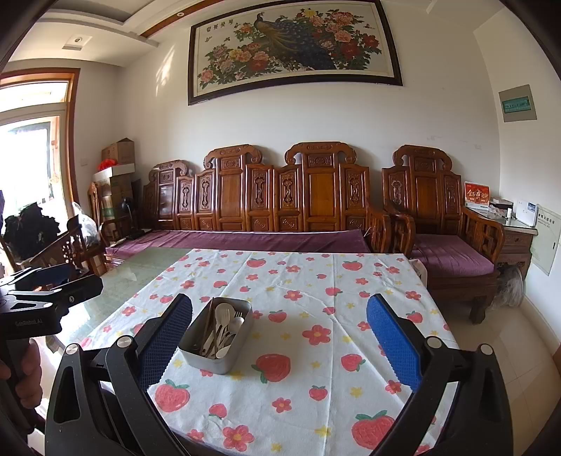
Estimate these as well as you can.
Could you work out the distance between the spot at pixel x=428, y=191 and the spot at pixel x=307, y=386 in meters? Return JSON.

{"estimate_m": 1.54}

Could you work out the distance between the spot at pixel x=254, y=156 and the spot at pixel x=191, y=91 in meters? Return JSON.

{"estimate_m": 0.92}

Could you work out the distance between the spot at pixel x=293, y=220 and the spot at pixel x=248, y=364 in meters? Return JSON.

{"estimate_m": 1.24}

